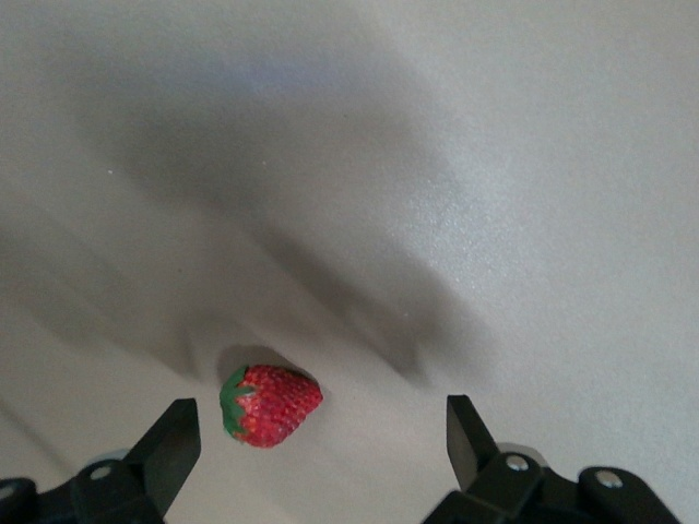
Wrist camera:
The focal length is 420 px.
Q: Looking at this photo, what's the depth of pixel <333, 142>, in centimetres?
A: 15.5 centimetres
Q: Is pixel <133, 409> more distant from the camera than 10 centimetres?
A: yes
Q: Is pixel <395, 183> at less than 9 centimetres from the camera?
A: no
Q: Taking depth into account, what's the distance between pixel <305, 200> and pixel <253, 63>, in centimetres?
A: 5.1 centimetres
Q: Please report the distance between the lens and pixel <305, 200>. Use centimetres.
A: 16.0 centimetres
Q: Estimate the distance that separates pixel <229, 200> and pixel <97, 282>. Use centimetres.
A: 6.5 centimetres
